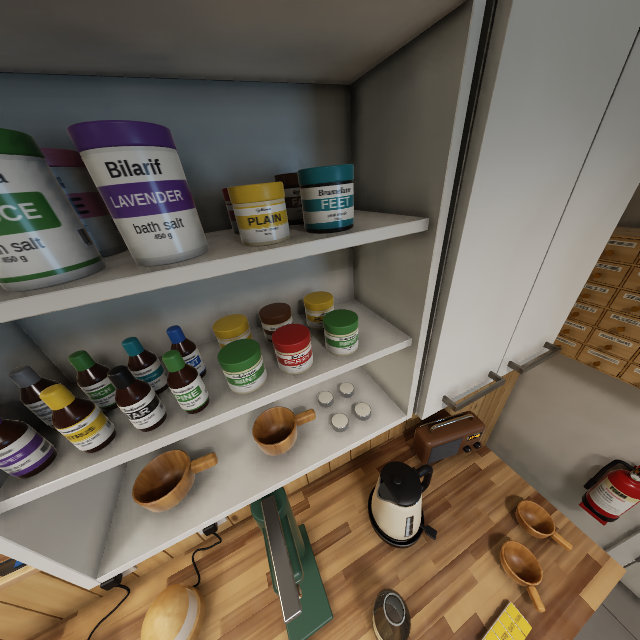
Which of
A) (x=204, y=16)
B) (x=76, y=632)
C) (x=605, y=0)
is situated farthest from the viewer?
(x=76, y=632)

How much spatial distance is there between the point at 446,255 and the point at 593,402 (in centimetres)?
141.1

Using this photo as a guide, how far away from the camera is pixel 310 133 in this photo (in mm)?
383

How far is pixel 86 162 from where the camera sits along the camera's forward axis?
18.7cm

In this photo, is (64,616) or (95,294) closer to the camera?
(95,294)

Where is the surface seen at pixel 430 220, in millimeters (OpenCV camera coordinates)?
(150, -135, 314)

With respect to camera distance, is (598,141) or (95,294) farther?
(598,141)

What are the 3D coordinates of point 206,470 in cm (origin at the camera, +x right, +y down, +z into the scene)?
(-22.0, 29.2, 44.9)

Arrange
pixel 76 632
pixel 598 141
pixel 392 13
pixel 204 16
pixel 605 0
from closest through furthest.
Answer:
pixel 204 16, pixel 392 13, pixel 605 0, pixel 598 141, pixel 76 632

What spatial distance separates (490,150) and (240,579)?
114.6cm

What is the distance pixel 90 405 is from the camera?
0.271m

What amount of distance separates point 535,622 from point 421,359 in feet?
2.575

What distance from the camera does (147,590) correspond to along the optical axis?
2.263ft

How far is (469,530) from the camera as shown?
0.738 metres

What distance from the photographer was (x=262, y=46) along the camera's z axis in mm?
248

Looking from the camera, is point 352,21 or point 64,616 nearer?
point 352,21

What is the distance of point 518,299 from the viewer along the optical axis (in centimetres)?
45.1

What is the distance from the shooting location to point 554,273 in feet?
1.529

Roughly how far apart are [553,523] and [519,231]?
0.906 metres

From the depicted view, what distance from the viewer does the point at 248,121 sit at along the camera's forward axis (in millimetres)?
344

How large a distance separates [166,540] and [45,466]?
0.214 m

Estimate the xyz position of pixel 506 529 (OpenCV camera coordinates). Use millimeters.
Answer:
(590, 663, 732)

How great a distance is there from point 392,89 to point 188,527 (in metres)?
0.718
